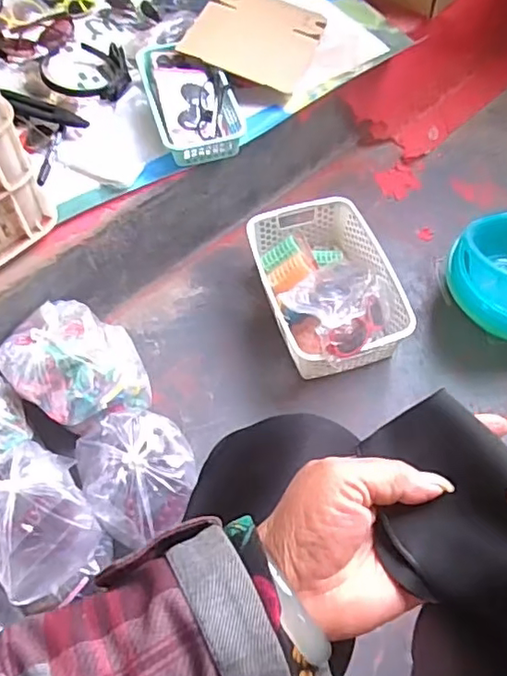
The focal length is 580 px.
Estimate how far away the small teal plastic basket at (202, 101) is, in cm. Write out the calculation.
Edges: (169, 43), (213, 161)
True size ≈ 20.5 cm
Size in pixels = √((213 − 169)² + (161 − 43)²) = 126 px
Depth = focal length × true size ÷ size in pixels = 580 × 20.5 ÷ 126 = 94.4 cm
